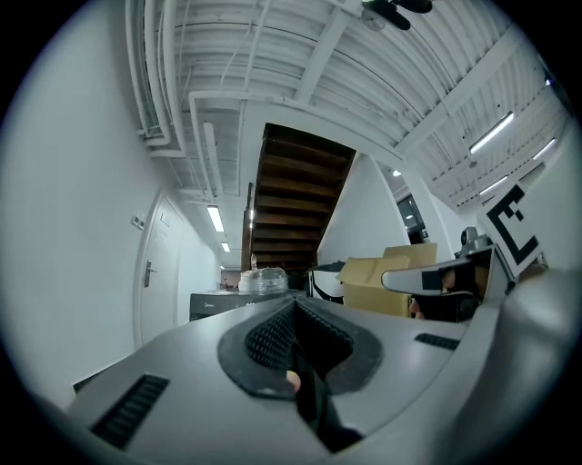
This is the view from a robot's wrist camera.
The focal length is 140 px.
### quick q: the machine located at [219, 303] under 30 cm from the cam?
no

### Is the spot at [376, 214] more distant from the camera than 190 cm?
no

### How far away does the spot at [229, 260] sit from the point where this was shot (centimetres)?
471.3 cm

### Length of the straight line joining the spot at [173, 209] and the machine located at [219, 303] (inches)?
84.3 in

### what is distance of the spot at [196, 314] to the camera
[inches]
20.0 in

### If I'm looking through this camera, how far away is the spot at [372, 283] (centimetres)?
78.2 cm

